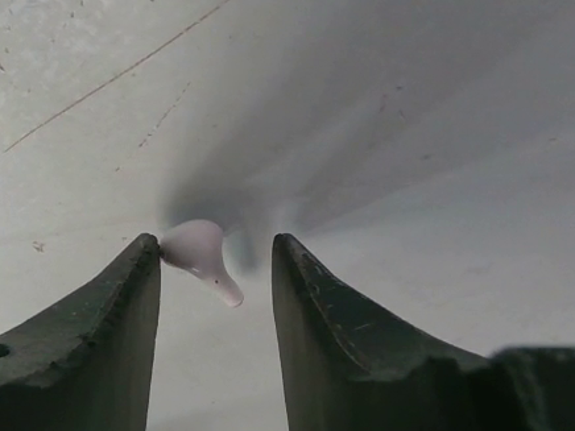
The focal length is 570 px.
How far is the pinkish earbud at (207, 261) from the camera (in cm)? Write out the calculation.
Physical size ≈ 1.3 cm
Opposite edges: (196, 277), (223, 238)
Size in pixels = √((223 − 196)² + (277 − 238)²) = 47 px
Distance = focal length × physical size ÷ size in pixels = 570 × 1.3 ÷ 47 = 15.8 cm
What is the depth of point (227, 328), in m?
0.187
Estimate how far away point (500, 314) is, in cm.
17.2
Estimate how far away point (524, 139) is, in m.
0.127
